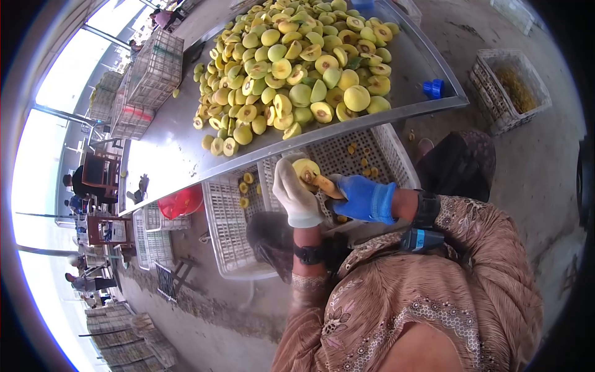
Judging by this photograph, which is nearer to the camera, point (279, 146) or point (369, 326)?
point (369, 326)

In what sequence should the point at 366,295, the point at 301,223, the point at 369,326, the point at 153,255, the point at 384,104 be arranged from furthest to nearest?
the point at 153,255
the point at 384,104
the point at 301,223
the point at 366,295
the point at 369,326

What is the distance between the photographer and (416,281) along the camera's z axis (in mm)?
201

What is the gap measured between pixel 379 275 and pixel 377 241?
0.12 metres

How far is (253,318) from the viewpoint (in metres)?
0.90

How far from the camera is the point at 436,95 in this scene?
1.130 ft

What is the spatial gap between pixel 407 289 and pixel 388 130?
45.1cm

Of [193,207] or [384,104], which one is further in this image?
[193,207]

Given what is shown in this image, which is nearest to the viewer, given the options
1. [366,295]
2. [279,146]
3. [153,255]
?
[366,295]

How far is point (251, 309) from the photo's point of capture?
921mm

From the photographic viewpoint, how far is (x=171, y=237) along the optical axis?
1.27 m

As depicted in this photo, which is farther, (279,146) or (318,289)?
(279,146)

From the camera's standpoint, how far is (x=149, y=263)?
3.244ft

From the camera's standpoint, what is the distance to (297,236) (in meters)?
0.32

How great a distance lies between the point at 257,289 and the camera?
949 millimetres

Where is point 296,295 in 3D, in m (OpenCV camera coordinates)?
(-0.011, 0.212, 0.317)

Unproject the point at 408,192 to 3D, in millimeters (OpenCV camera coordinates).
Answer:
(156, 14, 250)

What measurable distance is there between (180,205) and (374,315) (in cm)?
100.9

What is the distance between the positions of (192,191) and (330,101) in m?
0.87

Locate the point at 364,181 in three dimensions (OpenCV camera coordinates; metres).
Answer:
(0.097, -0.004, 0.284)

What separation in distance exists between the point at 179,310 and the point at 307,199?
5.697 feet

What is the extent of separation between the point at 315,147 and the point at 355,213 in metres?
0.66

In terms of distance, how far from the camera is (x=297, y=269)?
13.00 inches
